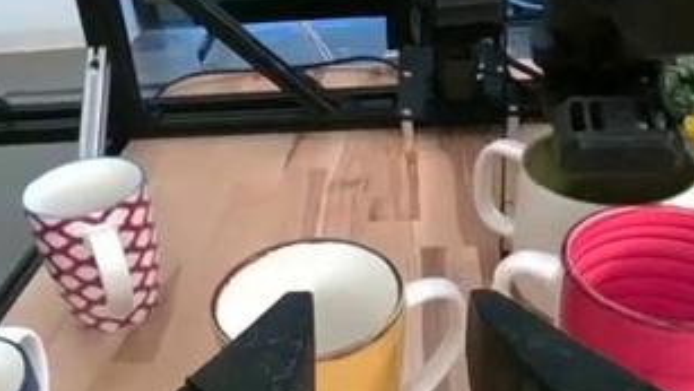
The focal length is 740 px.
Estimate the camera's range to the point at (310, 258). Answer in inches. That's 15.4 inches.
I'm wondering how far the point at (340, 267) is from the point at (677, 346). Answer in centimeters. Around 17.1 centimeters, point to point.
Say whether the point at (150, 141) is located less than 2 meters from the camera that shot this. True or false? True
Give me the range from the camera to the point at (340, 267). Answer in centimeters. Maybe 38.9 centimeters.
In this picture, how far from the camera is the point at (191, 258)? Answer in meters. Approximately 0.599 meters.
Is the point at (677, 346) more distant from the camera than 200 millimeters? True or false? True
